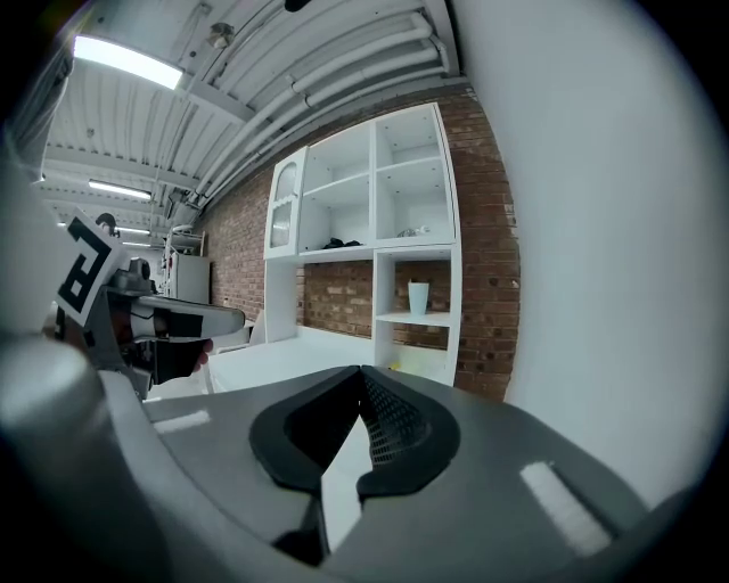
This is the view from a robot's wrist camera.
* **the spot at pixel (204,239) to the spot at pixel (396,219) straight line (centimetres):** 353.8
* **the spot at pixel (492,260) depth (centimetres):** 70.0
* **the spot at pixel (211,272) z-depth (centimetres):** 230.8
